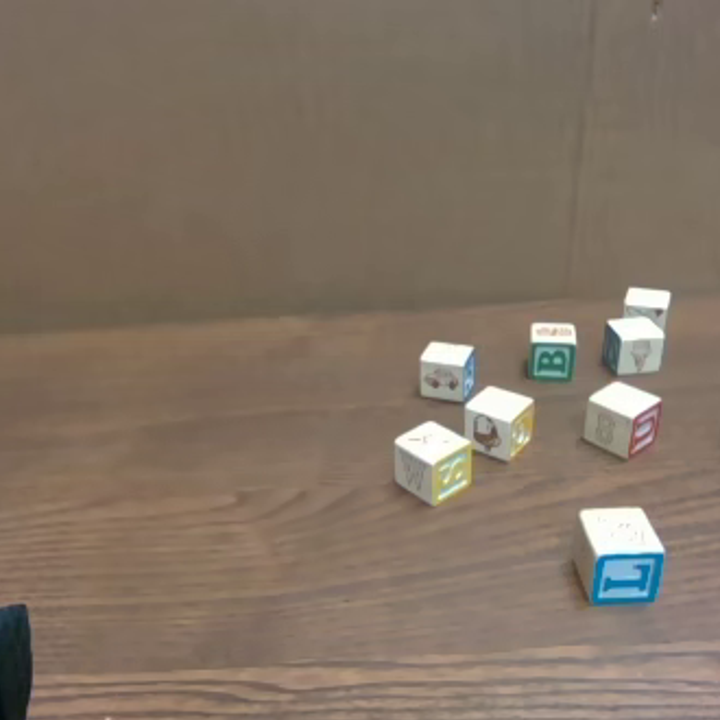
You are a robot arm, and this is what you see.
[request] Suppose a robot drags the blue-edged cube near 633,348 a little to the left. Relative to the image, is that toward the centre or away from the centre?
[reply] Toward the centre
[request] If you covered the half of the photo that does show the blue-edged cube near 633,348, which half would stay visible, right or left?
[reply] Left
